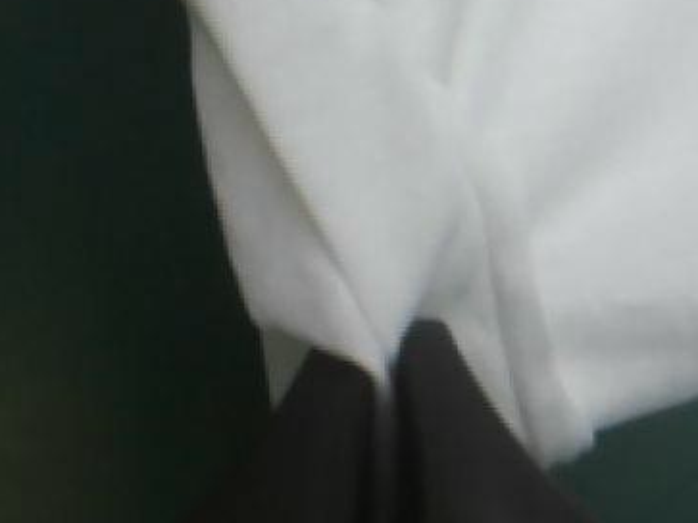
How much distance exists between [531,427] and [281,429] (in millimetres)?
85

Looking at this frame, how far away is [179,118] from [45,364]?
2.25 inches

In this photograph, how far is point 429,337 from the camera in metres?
0.111

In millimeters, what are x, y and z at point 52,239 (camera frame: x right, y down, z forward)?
(-61, -5, 201)

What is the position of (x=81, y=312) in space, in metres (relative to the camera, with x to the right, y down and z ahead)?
(-0.055, 0.010, 0.201)

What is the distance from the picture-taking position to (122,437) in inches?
7.96

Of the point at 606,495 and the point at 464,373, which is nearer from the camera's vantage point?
the point at 464,373

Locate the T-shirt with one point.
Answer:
(410, 110)

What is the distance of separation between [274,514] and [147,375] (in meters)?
0.127

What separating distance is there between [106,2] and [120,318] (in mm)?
66

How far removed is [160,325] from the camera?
0.200 metres

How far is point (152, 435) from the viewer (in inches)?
7.94

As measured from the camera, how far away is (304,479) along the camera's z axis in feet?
0.275

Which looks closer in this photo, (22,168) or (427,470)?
(427,470)

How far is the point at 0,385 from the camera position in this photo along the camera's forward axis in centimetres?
20.3

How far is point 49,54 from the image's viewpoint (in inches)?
7.81

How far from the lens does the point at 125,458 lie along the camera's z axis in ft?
0.664

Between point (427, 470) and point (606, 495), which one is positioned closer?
point (427, 470)
